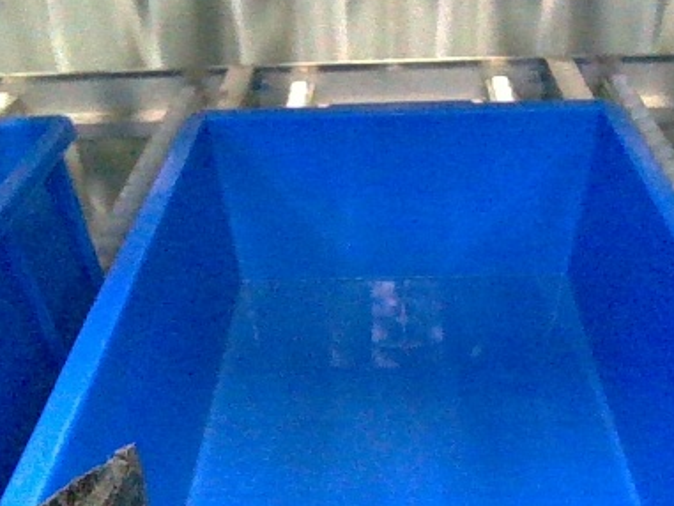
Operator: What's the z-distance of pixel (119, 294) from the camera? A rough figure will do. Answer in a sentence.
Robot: The depth of pixel (119, 294) is 43 centimetres.
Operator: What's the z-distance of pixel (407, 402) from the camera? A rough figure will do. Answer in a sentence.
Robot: The depth of pixel (407, 402) is 55 centimetres.
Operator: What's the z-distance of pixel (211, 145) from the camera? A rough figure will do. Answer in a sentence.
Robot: The depth of pixel (211, 145) is 65 centimetres.
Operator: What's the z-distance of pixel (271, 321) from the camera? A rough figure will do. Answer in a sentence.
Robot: The depth of pixel (271, 321) is 65 centimetres.
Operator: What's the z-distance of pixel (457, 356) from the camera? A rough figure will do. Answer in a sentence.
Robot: The depth of pixel (457, 356) is 60 centimetres.
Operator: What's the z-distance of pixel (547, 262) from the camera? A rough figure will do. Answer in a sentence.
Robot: The depth of pixel (547, 262) is 67 centimetres.
